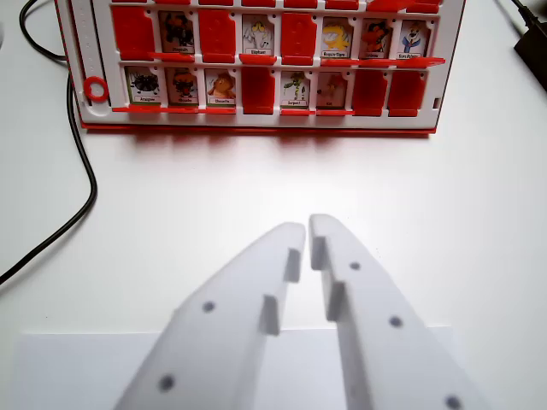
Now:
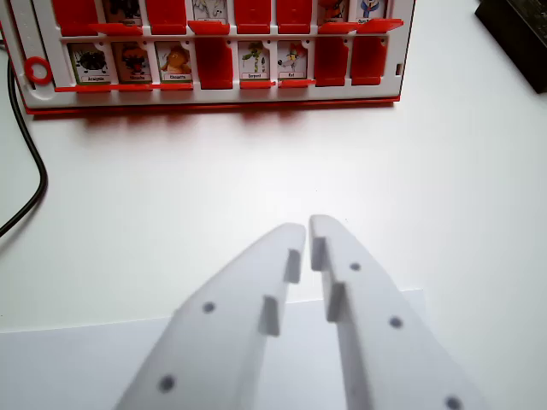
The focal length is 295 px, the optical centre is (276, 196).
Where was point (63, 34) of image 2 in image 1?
[122, 58]
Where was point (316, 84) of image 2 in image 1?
[353, 114]
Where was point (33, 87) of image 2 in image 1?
[90, 104]
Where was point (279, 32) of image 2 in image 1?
[322, 64]
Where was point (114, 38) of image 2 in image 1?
[168, 64]
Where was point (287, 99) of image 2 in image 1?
[324, 126]
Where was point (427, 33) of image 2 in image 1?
[465, 66]
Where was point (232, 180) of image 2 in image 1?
[266, 202]
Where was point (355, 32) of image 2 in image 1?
[395, 66]
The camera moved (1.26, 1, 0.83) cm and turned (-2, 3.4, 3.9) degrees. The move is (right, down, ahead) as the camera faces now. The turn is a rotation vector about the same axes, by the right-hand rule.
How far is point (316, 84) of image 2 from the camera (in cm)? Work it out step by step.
Same point in image 1: (353, 114)
Lens distortion: small
Without the rotation = (353, 114) rotated by (2, -3.4, -3.9) degrees = (329, 99)
Parallax in y = 99 - 84 = 15 px
Pixels from centre = 99 - 196 = -97 px
Depth = (focal length · move down - pixels from centre · move ahead) / parallax = (295 · 1 - (-97) · 0.83) / 15 = (295 - (-80.51)) / 15 = 375.51 / 15 = 25.0 cm
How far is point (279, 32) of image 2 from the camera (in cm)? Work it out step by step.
Same point in image 1: (322, 64)
Lens distortion: small
Without the rotation = (322, 64) rotated by (2, -3.4, -3.9) degrees = (295, 50)
Parallax in y = 50 - 32 = 18 px
Pixels from centre = 50 - 196 = -146 px
Depth = (focal length · move down - pixels from centre · move ahead) / parallax = (295 · 1 - (-146) · 0.83) / 18 = (295 - (-121.18)) / 18 = 416.18 / 18 = 23.1 cm
